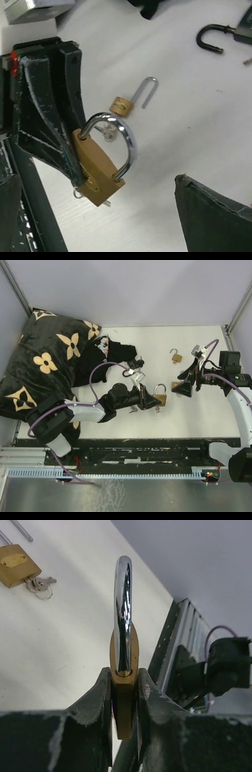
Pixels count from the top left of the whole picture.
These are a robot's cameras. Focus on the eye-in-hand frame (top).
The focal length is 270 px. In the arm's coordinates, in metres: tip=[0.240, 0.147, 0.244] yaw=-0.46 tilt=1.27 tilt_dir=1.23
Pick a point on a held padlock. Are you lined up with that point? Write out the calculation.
Held padlock: pixel (100, 164)
Where the gripper would land if lowered straight down: (164, 221)
Offset right in the picture ≈ -0.028 m
Offset up in the picture ≈ 0.035 m
Picture right, in the arm's axes = (cos(yaw), sin(yaw)) = (cos(-0.46), sin(-0.46)) = (0.896, -0.444)
Picture up, in the arm's axes = (-sin(yaw), cos(yaw)) = (0.444, 0.896)
Move = offset right × picture right + offset up × picture up = -0.028 × (0.896, -0.444) + 0.035 × (0.444, 0.896) = (-0.010, 0.044) m
New position = tip + move = (0.240, 0.147) + (-0.010, 0.044) = (0.230, 0.191) m
Length of the move = √((-0.010)² + 0.044²) = 0.045 m
Lined up (within 0.02 m)? 0.045 ≥ 0.02, so no
